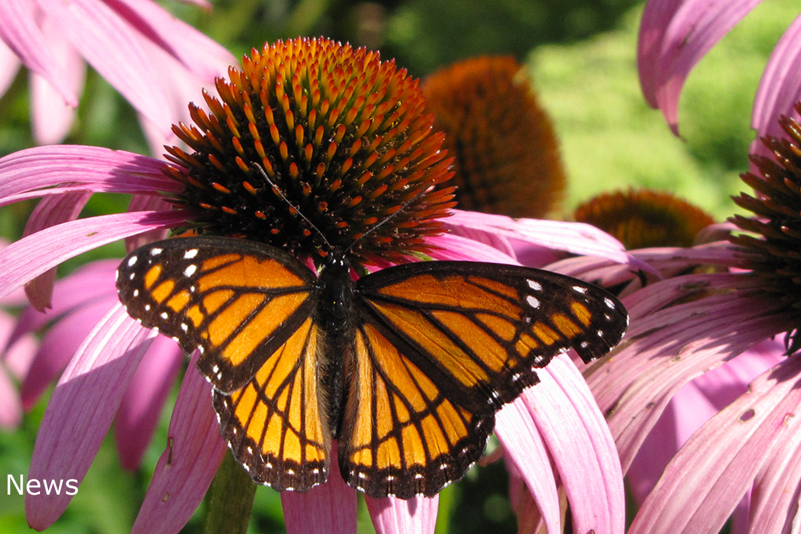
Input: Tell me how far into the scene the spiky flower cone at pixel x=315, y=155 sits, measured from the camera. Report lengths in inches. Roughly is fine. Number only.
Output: 7
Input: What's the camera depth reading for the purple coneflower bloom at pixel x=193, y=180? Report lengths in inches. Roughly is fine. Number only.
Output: 7
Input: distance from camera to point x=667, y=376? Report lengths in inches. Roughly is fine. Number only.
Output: 7
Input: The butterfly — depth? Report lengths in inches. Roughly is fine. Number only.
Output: 7
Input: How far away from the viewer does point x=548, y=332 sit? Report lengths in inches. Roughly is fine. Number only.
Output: 7
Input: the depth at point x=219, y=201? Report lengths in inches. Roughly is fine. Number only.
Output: 7
